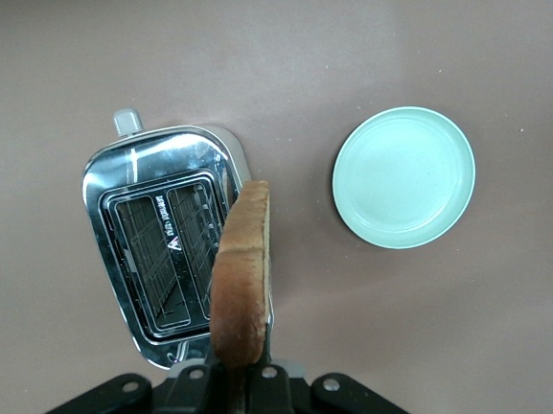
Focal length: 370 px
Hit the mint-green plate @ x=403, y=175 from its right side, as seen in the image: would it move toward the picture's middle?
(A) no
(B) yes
B

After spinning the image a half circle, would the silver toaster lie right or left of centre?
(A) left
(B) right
B

